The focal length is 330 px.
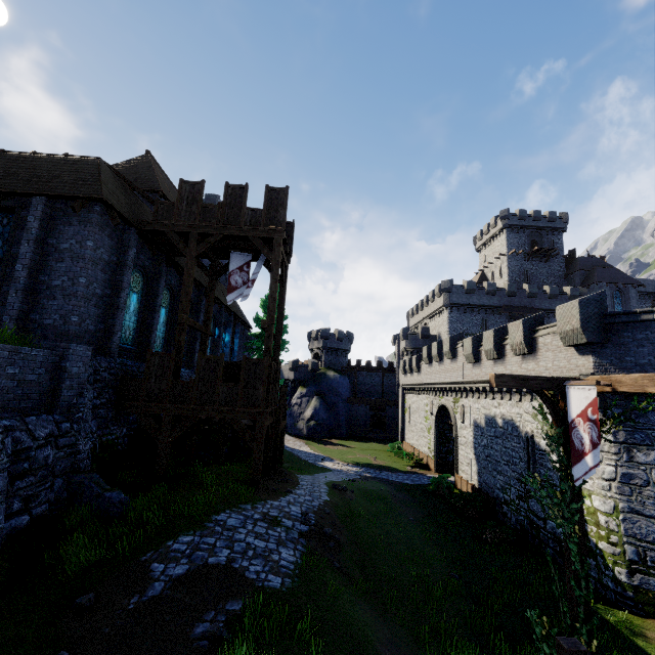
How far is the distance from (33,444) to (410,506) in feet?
64.8

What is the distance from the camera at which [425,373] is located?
115 feet

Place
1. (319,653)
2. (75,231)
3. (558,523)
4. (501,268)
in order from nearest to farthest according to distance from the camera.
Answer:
(319,653), (558,523), (75,231), (501,268)

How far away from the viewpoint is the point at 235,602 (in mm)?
6879

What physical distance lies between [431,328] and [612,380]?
48.8 metres

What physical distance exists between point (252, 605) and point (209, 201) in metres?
39.2

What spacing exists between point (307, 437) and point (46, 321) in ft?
128

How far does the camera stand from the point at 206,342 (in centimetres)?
1692

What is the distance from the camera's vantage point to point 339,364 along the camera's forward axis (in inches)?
2295

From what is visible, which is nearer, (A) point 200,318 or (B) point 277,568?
(B) point 277,568

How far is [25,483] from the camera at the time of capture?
853 centimetres

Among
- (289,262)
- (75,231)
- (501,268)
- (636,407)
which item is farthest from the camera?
(501,268)

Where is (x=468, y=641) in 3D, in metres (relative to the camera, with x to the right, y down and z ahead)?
(4.04, 9.00, 9.40)

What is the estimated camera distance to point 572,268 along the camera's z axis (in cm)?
5353

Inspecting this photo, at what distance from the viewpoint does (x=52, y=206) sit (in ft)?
42.6

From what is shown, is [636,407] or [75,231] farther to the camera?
[75,231]

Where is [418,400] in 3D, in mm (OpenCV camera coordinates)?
(10691, 8637, 38656)

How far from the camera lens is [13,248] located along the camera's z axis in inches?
489

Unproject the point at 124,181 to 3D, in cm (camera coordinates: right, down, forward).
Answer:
(-1048, -752, 1689)

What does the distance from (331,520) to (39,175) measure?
1795cm

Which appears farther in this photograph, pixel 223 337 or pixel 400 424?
pixel 400 424

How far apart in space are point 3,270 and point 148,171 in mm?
15617

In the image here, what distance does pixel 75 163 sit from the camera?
14562mm
